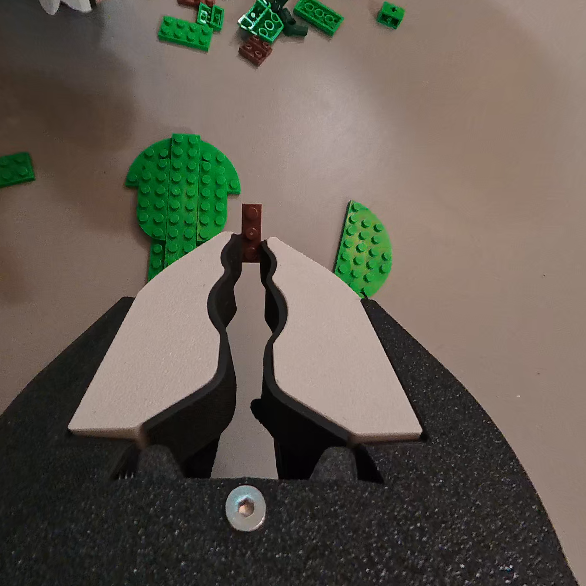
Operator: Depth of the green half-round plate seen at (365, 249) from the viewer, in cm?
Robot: Estimated at 20.9 cm.
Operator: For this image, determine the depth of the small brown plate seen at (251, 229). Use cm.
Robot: 13.7 cm, roughly.
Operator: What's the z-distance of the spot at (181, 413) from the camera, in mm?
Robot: About 66 mm from the camera.
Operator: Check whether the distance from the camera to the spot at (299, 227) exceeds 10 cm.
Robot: yes
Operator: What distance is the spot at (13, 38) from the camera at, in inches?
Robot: Estimated at 7.0 in.
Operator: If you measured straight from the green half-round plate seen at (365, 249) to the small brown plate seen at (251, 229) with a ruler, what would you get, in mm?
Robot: Estimated: 92 mm.
